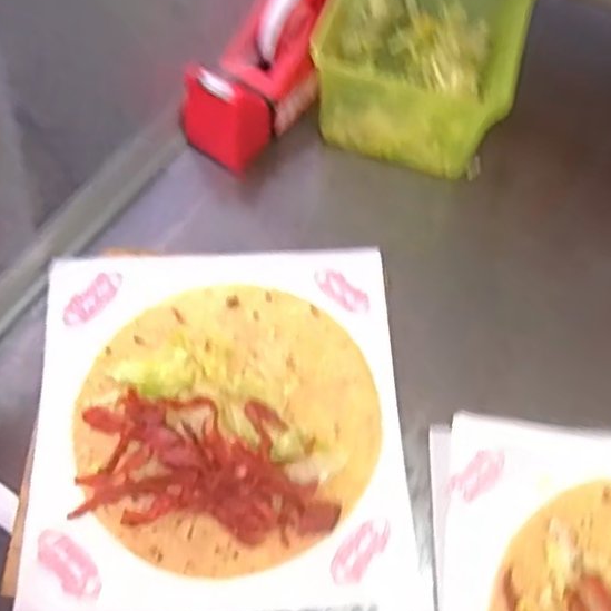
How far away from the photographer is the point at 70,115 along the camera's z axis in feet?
7.137

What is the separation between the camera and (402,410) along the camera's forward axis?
515 mm

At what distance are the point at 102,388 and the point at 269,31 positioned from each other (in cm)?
30.6

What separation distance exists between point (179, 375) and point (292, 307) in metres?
0.099

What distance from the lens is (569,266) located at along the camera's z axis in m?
0.578

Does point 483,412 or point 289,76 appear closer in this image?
point 483,412

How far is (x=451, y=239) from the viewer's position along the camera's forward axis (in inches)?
22.94

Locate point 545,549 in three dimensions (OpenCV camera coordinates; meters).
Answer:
(0.158, 0.160, 0.474)

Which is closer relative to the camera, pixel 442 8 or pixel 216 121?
pixel 216 121

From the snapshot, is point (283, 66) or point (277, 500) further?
point (283, 66)

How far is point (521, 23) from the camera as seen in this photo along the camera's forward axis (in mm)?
548

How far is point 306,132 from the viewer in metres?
0.612

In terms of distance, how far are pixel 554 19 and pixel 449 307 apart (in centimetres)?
34.8

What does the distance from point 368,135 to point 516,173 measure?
13.2 centimetres

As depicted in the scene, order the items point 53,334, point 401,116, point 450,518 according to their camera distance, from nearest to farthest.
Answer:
point 450,518 < point 53,334 < point 401,116

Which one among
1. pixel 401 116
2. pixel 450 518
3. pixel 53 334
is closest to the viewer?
pixel 450 518

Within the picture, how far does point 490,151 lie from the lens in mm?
618

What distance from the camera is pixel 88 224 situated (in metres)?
0.569

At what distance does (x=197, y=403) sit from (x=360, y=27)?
387mm

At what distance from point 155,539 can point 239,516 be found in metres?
0.056

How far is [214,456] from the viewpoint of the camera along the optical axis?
484 mm

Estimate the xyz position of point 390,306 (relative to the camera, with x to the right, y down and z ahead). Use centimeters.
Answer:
(6.4, 0.1, 54.4)

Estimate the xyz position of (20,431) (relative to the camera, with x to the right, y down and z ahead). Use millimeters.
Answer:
(-200, 88, 511)
